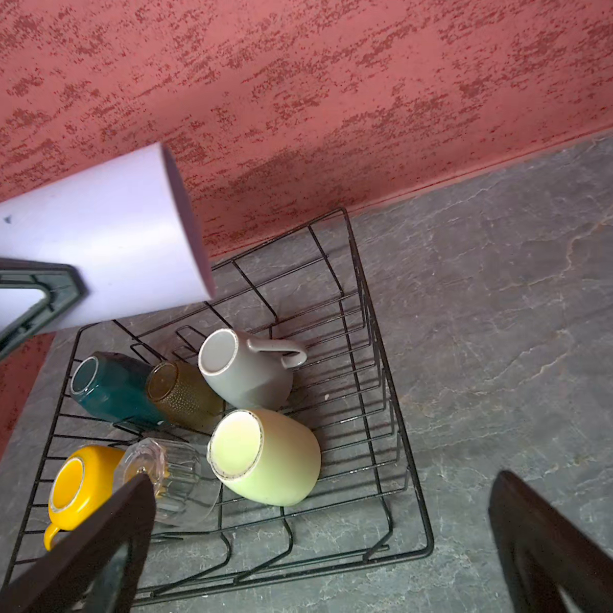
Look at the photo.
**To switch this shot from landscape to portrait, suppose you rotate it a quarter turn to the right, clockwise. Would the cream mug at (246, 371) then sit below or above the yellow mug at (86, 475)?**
Below

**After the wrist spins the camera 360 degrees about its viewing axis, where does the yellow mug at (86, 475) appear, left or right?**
Left

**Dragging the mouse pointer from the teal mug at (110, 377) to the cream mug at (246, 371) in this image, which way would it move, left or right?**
Right

